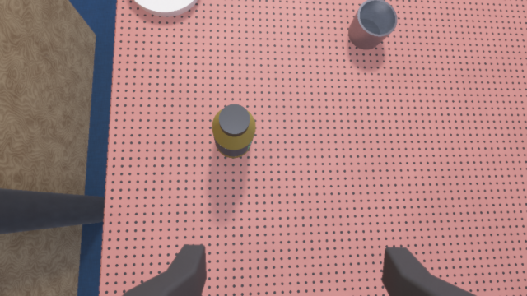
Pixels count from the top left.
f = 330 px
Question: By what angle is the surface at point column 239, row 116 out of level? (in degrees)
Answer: 0

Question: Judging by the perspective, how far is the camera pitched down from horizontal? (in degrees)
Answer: 78

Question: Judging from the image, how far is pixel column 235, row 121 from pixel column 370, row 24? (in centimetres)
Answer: 28

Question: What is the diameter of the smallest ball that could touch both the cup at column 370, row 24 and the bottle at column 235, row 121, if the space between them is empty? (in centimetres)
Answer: 19

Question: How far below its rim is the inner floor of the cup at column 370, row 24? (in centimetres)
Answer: 4

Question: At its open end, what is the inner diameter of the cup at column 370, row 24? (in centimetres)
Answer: 5

